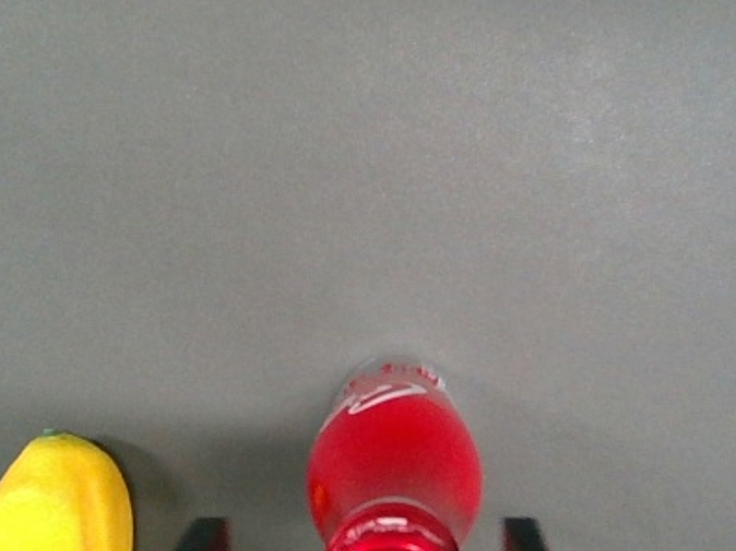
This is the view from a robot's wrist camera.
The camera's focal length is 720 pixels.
Which sits closer to the camera, the coke bottle at (396, 511) or pixel (54, 267), in this frame?
Answer:
the coke bottle at (396, 511)
So how far away from us is pixel (272, 348) in this picture? Measure in millimetres.
Answer:
306 millimeters
Say the depth of pixel (359, 204). Measure in millimetres.
Answer:
304 millimeters
Judging from the image, how far is pixel (115, 544) from the coke bottle at (396, 511)? Measure in millimetres.
Answer:
203 millimeters
